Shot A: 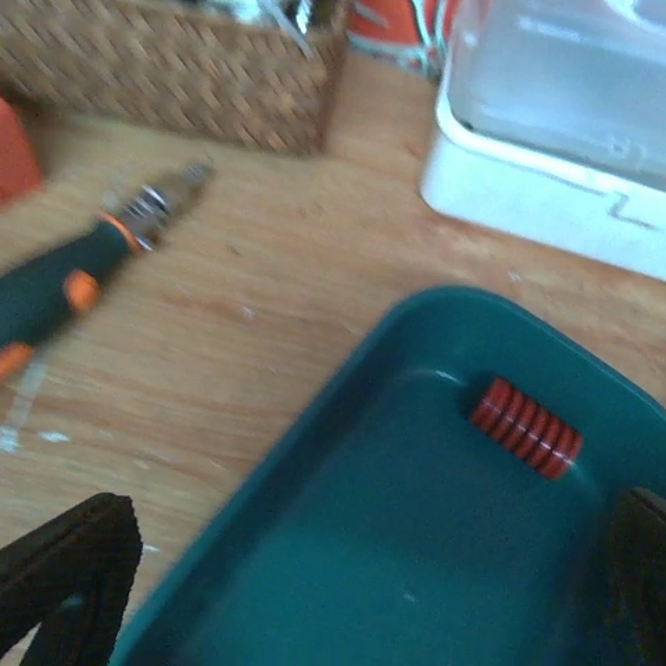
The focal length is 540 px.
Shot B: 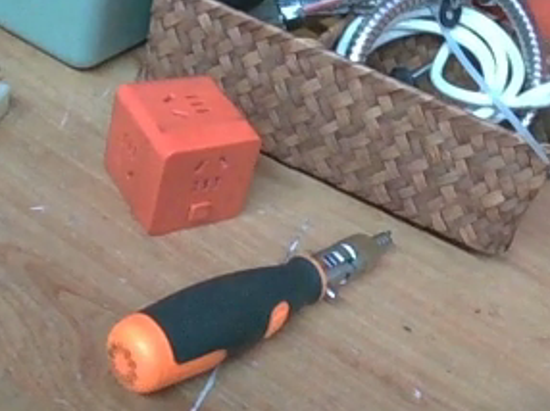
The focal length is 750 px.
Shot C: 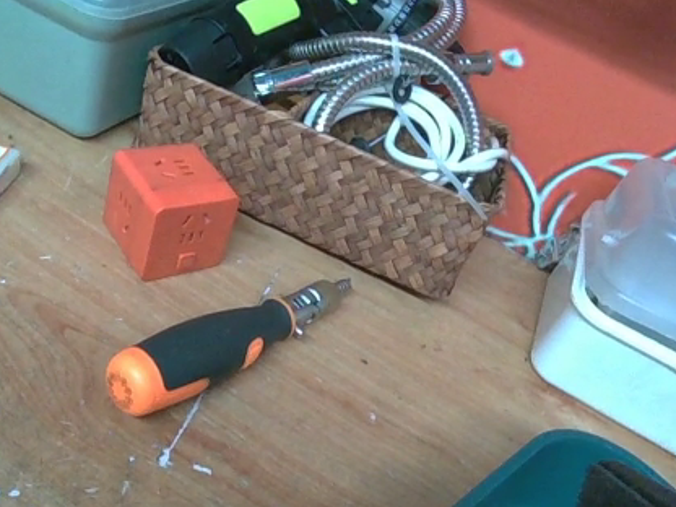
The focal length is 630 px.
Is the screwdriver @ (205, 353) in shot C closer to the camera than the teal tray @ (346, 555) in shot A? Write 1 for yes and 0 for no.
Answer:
0
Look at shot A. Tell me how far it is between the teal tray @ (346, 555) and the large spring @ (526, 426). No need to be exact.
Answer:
~11 cm
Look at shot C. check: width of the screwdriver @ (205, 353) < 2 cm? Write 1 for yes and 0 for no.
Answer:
0
